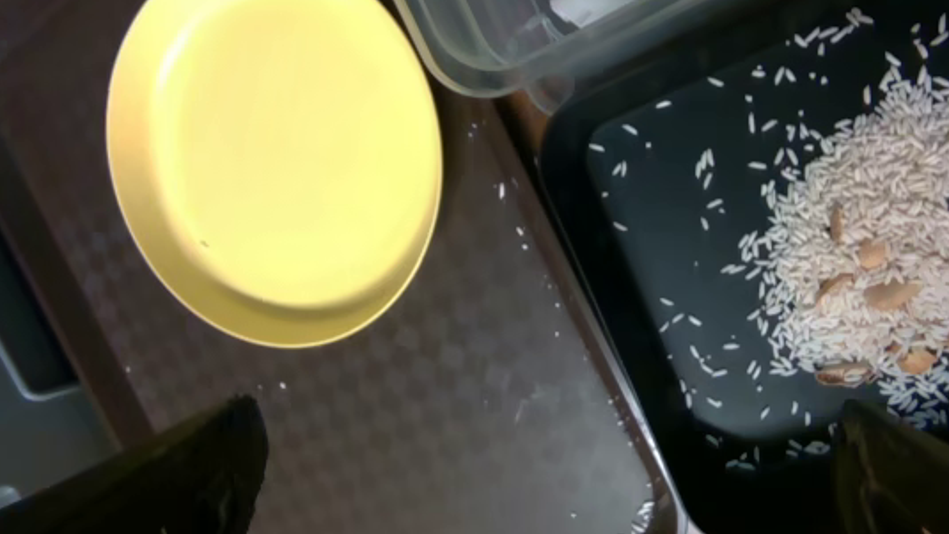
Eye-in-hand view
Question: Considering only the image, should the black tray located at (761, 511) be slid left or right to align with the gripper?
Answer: left

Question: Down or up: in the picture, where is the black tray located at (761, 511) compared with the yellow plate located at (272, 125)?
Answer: down

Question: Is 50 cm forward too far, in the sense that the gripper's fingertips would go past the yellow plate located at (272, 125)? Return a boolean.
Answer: true

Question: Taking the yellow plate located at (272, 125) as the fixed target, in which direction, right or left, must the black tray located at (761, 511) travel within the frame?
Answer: left

